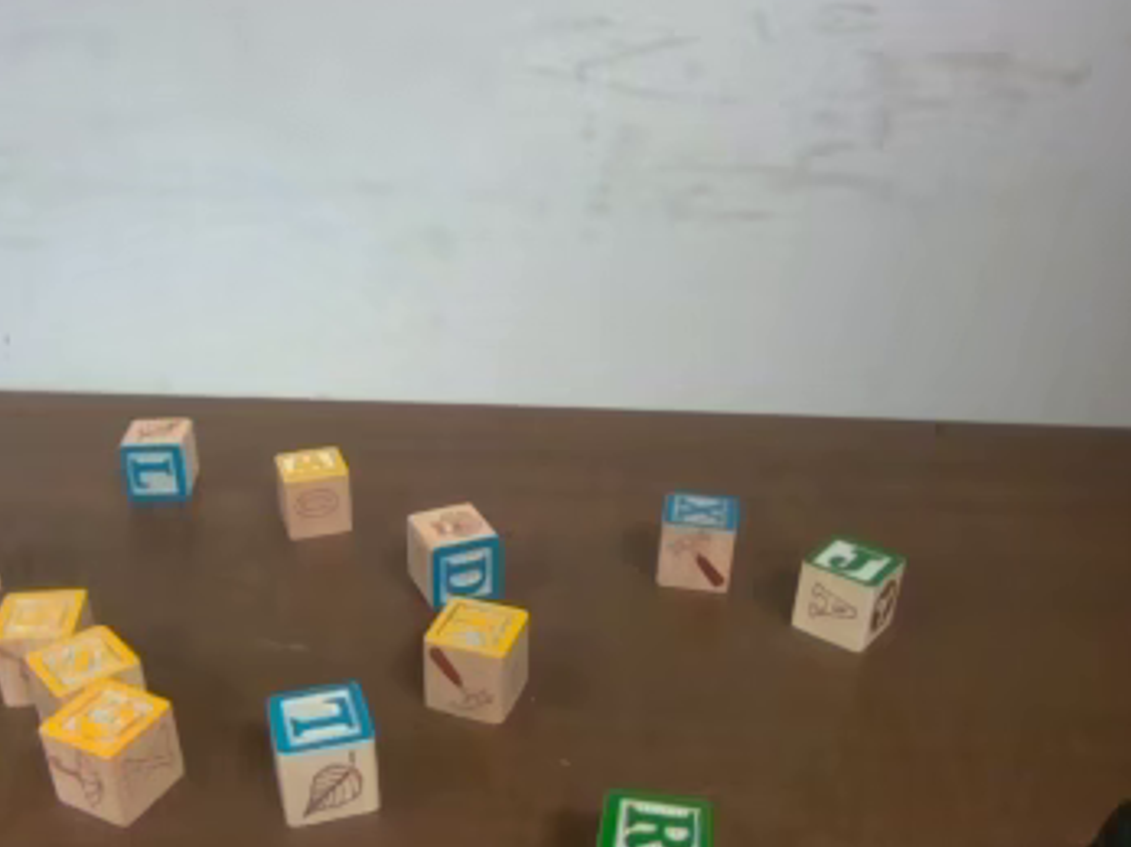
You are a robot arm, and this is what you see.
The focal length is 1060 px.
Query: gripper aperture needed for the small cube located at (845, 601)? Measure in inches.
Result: 1.4 inches
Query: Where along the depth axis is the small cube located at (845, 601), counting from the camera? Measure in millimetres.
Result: About 413 millimetres.
